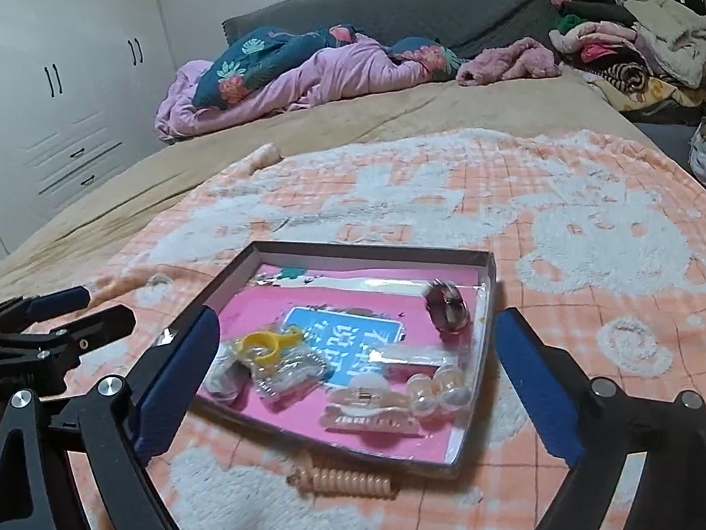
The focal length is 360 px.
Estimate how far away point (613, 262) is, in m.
0.323
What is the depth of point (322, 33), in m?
1.734
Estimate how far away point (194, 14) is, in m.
2.361
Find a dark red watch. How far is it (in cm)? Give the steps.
Location: (448, 307)
Edges: (429, 314), (462, 298)
Apparent span = sqrt((462 - 429)^2 + (314 - 298)^2) = 37 px
Actual span ≈ 3.3 cm
Distance from the camera = focal length * actual span / apparent span = 360 * 3.3 / 37 = 32.1 cm
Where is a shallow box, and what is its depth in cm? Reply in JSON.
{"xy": [372, 253], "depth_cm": 40.5}
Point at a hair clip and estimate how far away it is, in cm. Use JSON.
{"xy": [369, 416], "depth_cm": 21.5}
